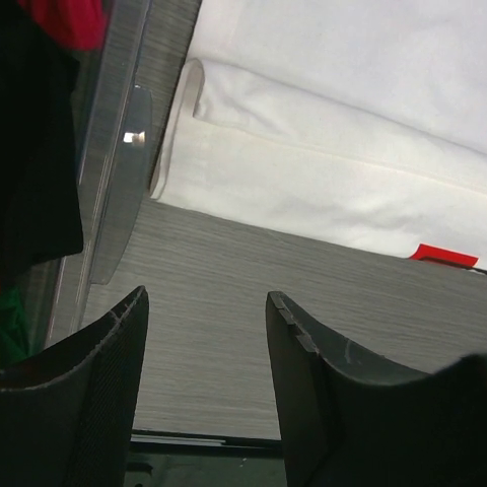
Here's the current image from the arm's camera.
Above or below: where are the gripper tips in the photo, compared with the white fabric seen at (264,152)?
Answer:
below
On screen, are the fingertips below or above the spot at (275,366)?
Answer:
above
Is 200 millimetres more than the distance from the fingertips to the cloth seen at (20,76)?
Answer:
yes
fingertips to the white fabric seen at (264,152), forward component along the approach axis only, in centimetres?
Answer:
15.0
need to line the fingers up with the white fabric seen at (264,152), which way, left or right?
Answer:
right
